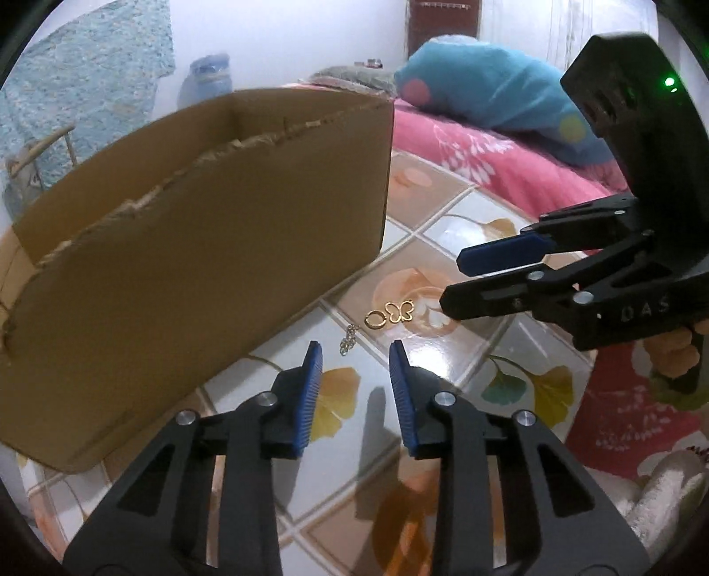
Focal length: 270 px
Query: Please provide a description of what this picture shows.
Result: Black gripper jaws are positioned over a patterned tile surface with small pieces of jewellery on it, beside an open container and in front of colourful bedding.
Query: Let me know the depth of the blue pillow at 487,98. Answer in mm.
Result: 338 millimetres.
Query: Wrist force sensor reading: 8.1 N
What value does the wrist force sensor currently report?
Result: 8.1 N
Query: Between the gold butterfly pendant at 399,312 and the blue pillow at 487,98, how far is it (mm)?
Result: 414 millimetres.
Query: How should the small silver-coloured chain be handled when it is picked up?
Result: It should be grasped gently and lifted slowly to avoid tangling or breaking its links.
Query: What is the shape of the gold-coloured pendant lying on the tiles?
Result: A butterfly-like outline
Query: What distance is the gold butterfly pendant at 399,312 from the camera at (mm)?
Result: 168 millimetres.
